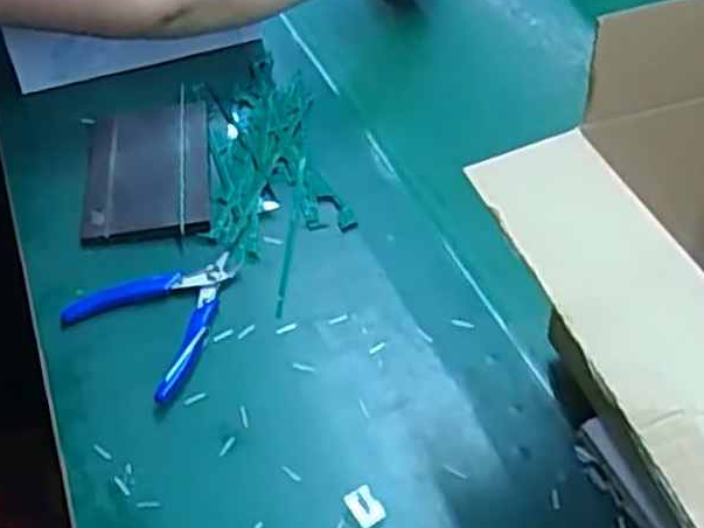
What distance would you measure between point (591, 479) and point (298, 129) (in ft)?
1.161

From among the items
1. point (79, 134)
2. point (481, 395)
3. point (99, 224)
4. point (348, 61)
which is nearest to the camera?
point (481, 395)

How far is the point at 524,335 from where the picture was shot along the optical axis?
2.062 ft

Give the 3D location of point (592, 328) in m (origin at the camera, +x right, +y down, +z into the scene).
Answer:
(0.098, 0.026, 0.404)

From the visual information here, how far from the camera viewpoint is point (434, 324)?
61.6 centimetres

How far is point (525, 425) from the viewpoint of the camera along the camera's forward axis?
1.873 feet

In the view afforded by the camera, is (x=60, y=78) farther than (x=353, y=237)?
Yes

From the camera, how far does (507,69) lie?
0.852 m

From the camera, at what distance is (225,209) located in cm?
67.4

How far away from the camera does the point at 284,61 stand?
80.8cm

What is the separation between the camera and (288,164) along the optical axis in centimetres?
72.0

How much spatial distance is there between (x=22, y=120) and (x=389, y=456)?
0.446 metres

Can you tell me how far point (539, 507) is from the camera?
53.7cm

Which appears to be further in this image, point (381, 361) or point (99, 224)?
point (99, 224)

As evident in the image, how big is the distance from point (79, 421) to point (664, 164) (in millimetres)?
379

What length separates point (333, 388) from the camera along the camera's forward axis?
0.587 m

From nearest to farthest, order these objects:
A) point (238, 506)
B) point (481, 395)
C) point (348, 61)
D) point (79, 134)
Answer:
point (238, 506) → point (481, 395) → point (79, 134) → point (348, 61)

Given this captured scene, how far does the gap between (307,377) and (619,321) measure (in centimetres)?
23.8

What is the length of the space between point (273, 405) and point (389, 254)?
0.481 feet

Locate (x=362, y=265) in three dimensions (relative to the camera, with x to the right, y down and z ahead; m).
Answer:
(0.005, 0.000, 0.652)

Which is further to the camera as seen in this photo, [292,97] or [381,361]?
[292,97]

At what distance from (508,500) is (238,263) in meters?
0.238

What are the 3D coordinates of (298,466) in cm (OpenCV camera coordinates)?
(-3.4, 11.9, 54.7)
